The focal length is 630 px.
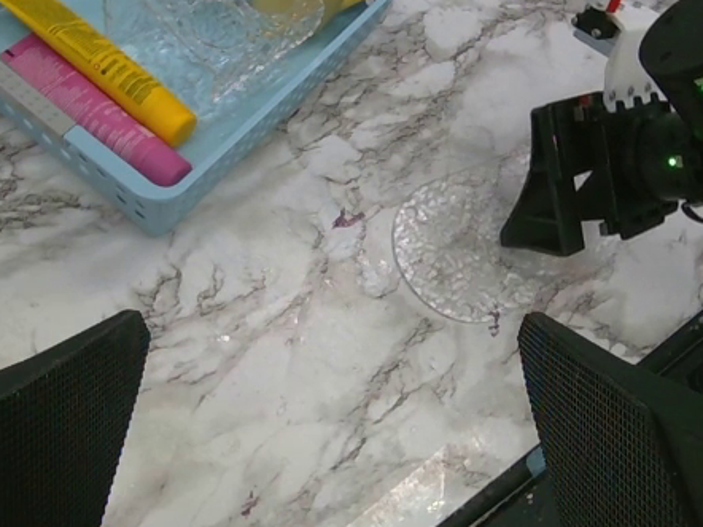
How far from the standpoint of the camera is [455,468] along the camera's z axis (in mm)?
421

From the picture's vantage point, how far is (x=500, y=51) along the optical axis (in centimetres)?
57.3

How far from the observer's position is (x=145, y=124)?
0.409 meters

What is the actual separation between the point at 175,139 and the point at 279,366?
0.540ft

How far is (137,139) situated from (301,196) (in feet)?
0.391

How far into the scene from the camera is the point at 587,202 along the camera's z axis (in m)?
0.427

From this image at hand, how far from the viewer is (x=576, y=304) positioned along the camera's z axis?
0.501 metres

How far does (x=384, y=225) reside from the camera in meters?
0.467

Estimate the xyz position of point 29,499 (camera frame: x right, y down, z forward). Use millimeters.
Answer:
(-51, 37, 99)

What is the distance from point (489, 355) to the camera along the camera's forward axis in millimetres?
459

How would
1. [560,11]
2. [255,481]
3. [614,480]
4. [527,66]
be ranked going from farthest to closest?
[560,11]
[527,66]
[255,481]
[614,480]

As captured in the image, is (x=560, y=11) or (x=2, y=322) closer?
(x=2, y=322)

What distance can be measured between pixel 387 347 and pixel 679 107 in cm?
23.3

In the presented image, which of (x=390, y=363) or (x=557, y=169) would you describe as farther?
(x=390, y=363)

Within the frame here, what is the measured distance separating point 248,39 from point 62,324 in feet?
0.673

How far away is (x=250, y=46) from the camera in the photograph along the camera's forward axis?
1.250ft

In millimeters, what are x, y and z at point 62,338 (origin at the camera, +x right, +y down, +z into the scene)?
(-170, 44, 369)

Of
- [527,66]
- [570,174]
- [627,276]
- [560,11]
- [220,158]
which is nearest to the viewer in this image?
[220,158]

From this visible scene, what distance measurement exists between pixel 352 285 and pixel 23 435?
0.349 meters

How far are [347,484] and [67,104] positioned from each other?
0.299 metres

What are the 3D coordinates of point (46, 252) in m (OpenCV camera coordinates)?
(-0.186, -0.007, 0.382)

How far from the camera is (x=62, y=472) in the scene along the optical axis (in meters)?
0.110

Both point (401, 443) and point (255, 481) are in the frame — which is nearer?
point (255, 481)
